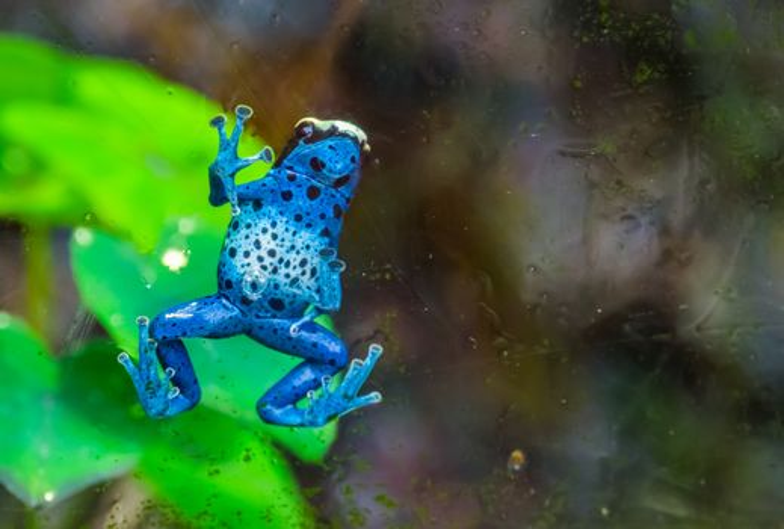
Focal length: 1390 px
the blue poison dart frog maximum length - 45 mm.
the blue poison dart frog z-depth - 204 mm.
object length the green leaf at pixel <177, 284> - 53 mm.
